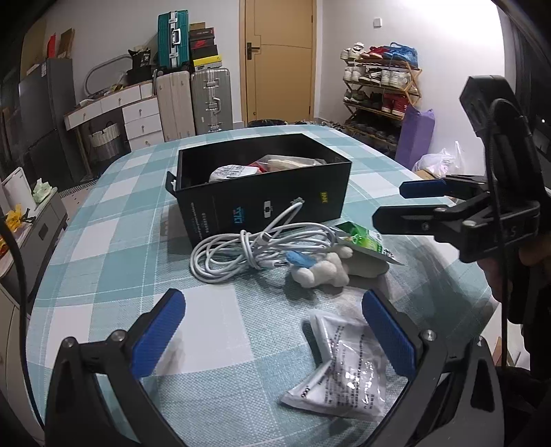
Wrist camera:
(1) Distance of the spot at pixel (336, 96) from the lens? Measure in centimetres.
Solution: 197.0 centimetres
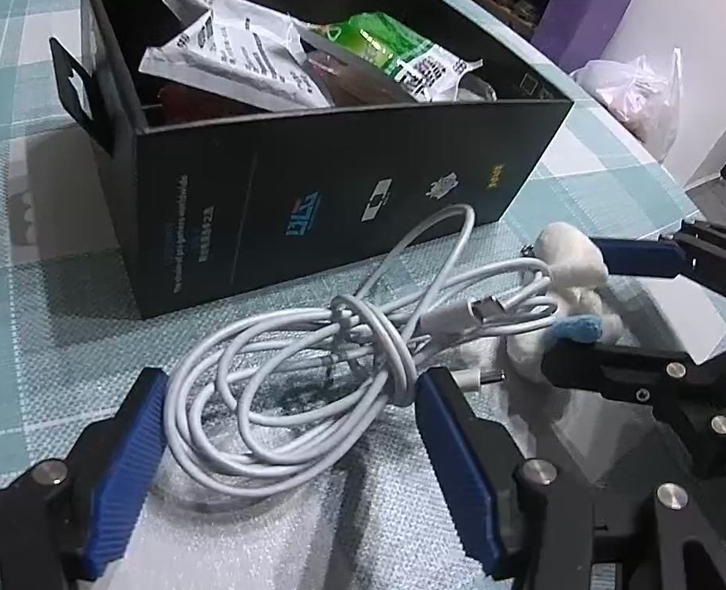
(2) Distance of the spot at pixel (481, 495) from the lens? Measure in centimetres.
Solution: 7.7 centimetres
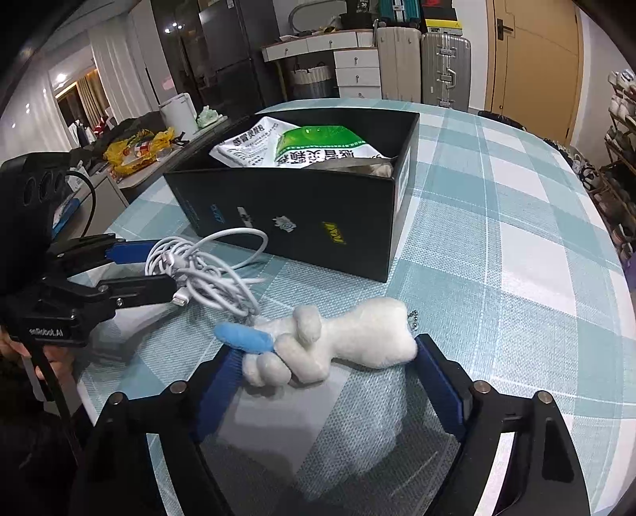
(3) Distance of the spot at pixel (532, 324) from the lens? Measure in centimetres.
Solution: 11.6 centimetres
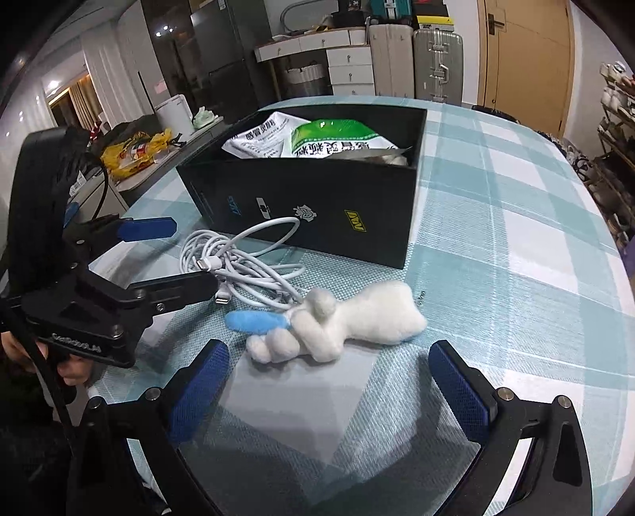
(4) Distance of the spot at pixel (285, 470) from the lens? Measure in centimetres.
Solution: 9.2 centimetres
